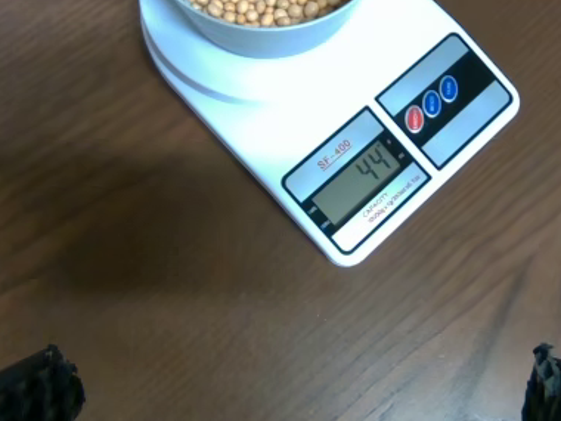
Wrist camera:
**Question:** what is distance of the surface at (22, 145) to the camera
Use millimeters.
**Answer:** 290 mm

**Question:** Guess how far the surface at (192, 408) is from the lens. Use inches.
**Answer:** 10.1 in

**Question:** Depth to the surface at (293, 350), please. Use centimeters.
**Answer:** 26.2 cm

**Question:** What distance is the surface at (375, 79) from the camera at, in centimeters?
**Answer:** 27.3 cm

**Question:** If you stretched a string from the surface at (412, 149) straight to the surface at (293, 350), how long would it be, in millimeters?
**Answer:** 131 mm

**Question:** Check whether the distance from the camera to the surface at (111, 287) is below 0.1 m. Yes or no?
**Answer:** no

